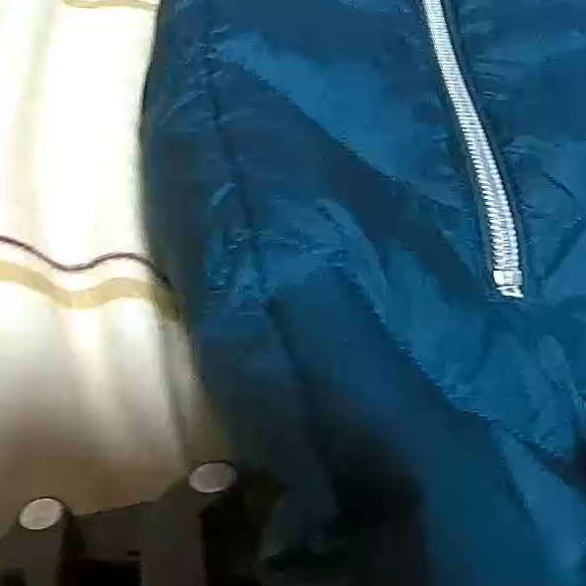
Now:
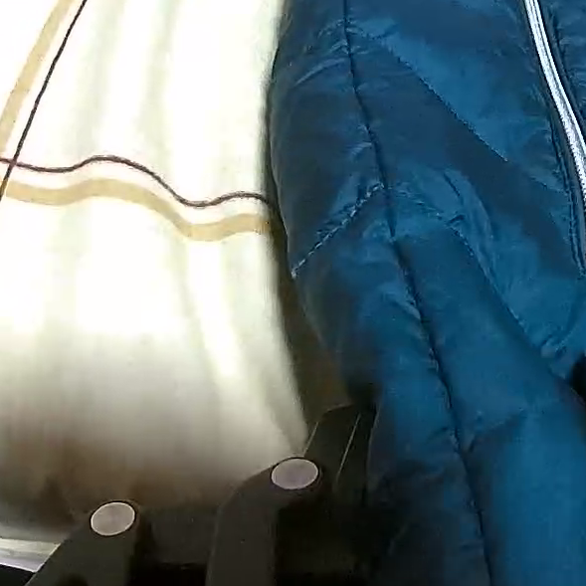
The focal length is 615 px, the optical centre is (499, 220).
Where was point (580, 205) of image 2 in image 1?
[483, 219]
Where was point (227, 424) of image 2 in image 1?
hidden
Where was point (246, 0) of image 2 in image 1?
[120, 27]
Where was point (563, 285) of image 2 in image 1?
[468, 314]
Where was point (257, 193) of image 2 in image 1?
[130, 252]
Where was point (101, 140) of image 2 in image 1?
out of view
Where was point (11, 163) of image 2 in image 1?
out of view
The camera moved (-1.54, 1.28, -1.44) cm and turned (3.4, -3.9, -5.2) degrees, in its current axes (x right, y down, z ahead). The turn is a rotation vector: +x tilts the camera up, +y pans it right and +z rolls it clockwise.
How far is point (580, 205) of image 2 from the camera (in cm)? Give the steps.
Match in image 1: (483, 219)
Lens distortion: small
Corrected for the turn = (483, 219) rotated by (-3.4, 3.9, 5.2) degrees = (523, 256)
Parallax in x = 523 - 580 = -57 px
Pixels from centre = 523 - 499 = 24 px
Depth = (focal length * move right - pixels from centre * move ahead) / parallax = (615 * (-1.54) - 24 * (-1.44)) / (-57) = (-947.1 - (-34.56)) / (-57) = -912.54 / (-57) = 16.0 cm
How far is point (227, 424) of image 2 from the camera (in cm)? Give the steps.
Match in image 1: hidden, so can't triangulate
Estimated depth ≈ 10.4 cm
